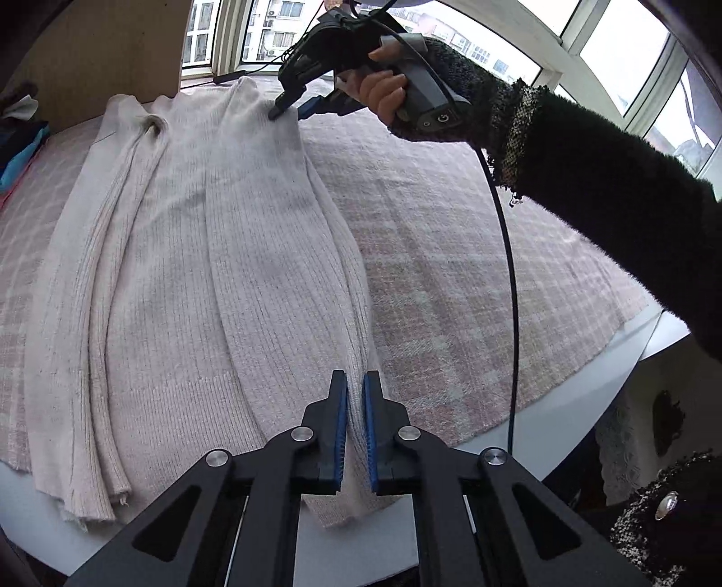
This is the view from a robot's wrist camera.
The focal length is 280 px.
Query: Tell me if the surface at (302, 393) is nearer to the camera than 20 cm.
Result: yes
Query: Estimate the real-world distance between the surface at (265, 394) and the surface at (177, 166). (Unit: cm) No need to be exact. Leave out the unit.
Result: 24
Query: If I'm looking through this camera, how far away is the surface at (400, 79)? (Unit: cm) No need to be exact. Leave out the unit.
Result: 15
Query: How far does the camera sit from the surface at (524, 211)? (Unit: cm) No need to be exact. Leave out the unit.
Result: 37
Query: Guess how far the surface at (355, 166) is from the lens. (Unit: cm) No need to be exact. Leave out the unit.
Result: 28
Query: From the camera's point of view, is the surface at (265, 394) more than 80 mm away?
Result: yes
